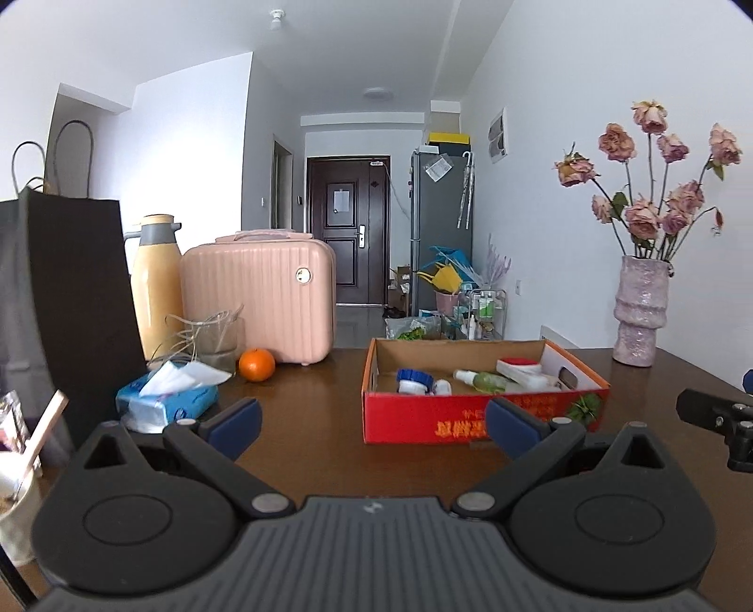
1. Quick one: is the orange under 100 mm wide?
yes
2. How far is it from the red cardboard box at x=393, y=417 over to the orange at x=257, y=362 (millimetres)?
287
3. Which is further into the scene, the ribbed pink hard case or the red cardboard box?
ribbed pink hard case
